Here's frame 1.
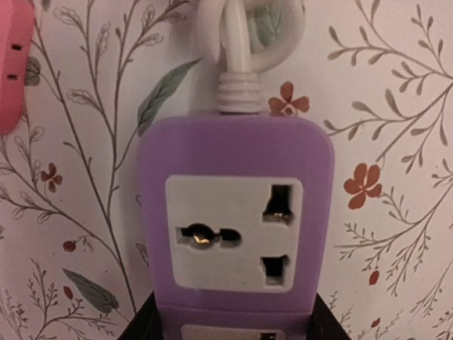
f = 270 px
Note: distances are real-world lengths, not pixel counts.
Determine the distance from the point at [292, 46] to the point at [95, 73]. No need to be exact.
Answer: 0.07 m
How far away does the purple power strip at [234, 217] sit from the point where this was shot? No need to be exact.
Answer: 0.07 m
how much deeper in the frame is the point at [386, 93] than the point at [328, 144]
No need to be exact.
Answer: 0.03 m
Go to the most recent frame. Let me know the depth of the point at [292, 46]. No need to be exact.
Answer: 0.08 m
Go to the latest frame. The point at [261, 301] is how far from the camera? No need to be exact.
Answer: 0.07 m
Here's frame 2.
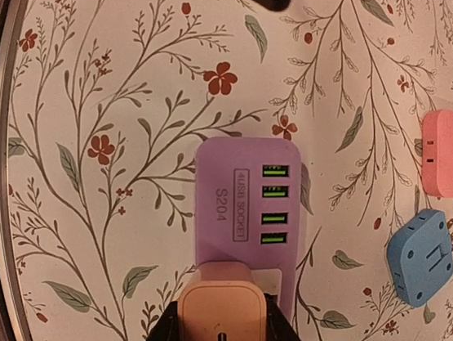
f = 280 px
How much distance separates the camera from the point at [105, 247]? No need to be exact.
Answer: 0.14 m
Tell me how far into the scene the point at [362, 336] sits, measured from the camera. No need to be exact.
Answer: 0.17 m
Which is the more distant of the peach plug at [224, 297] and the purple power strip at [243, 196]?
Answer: the purple power strip
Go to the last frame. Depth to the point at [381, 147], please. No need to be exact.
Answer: 0.17 m
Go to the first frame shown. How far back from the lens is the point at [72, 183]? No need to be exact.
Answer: 0.10 m
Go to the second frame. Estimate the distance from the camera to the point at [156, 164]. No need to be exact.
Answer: 0.15 m
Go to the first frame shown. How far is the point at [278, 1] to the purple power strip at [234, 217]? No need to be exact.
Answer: 0.07 m
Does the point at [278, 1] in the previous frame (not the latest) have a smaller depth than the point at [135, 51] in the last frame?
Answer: yes
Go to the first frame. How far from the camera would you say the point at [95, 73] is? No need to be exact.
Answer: 0.09 m
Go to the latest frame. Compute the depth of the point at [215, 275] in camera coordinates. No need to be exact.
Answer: 0.09 m
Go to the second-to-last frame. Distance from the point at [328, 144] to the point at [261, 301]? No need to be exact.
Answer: 0.05 m
